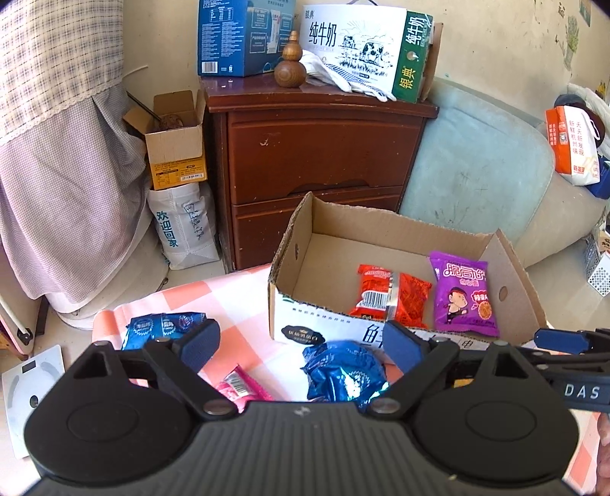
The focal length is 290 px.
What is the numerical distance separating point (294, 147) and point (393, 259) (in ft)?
0.881

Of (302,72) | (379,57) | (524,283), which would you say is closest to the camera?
(524,283)

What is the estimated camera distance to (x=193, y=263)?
742 mm

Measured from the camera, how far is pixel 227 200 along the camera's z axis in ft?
1.742

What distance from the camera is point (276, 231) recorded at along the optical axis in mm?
615

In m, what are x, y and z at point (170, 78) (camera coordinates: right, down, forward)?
(-0.367, -0.498, 0.621)

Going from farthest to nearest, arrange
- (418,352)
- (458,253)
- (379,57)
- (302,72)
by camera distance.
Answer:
1. (379,57)
2. (302,72)
3. (458,253)
4. (418,352)

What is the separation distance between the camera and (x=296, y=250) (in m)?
0.321

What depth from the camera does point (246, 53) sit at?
0.465m

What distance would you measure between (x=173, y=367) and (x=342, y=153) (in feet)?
1.756

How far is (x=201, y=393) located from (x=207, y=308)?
0.832 ft

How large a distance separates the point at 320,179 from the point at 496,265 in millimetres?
373

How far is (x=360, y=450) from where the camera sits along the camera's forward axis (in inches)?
1.82

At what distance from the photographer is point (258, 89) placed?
409mm

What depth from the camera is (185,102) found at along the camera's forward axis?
0.684 meters

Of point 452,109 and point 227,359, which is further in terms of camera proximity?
point 452,109

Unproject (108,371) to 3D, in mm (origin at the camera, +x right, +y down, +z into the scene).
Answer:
(-59, 35, 67)

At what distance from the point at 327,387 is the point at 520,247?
584 millimetres

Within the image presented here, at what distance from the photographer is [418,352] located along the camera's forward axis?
0.094 metres

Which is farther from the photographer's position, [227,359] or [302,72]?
[302,72]

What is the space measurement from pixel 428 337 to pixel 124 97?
698mm

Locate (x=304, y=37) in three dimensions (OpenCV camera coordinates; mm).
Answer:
(8, -575, 585)

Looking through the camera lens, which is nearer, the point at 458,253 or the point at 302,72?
the point at 458,253
